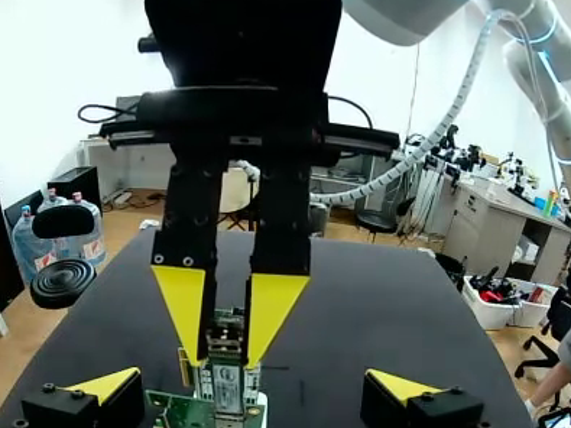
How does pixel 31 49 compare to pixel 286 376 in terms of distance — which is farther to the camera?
pixel 31 49

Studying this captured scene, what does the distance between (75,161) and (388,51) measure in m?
3.141

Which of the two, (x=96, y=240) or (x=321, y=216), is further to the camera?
(x=321, y=216)

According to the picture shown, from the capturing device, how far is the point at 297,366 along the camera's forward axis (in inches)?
13.23

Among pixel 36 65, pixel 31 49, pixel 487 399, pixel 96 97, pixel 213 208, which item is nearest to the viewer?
pixel 213 208

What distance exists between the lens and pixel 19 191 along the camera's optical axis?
1617mm

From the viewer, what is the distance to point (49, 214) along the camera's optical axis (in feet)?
3.489

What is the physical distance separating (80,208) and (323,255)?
110.6 centimetres

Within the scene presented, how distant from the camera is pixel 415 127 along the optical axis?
285.2cm

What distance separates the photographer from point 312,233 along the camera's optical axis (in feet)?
8.039

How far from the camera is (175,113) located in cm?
12.2

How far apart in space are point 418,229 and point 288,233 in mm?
3008

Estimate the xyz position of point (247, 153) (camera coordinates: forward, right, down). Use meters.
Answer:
(0.143, -0.017, -0.029)

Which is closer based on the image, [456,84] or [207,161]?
[207,161]

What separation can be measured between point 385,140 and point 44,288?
1301 mm

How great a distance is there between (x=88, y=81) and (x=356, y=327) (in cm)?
304.8

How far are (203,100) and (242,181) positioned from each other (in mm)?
1653

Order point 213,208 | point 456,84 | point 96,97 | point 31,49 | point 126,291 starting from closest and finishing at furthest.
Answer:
1. point 213,208
2. point 126,291
3. point 31,49
4. point 96,97
5. point 456,84

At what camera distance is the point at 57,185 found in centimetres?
184.5

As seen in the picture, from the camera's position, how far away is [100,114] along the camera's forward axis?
2.555 meters

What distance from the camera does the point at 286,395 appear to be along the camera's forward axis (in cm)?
29.3

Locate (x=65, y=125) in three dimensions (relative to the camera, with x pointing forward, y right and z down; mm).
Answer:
(2065, -1851, -866)

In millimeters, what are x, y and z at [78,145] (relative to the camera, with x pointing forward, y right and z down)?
(2295, -1861, -717)
